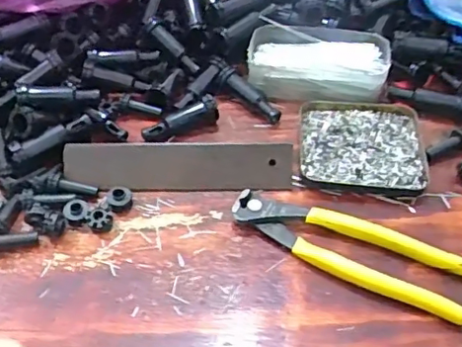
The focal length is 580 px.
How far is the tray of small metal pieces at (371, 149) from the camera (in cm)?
47.0
